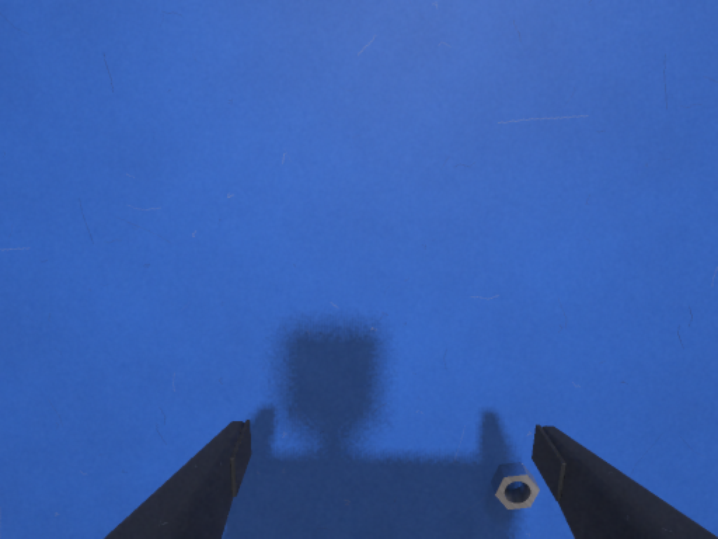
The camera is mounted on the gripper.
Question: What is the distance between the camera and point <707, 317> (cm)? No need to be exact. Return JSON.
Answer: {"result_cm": 14}

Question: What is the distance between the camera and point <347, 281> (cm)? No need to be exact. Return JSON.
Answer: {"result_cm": 14}

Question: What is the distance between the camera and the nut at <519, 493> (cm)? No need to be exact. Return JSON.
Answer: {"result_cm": 16}

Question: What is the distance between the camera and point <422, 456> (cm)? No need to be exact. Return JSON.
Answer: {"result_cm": 16}

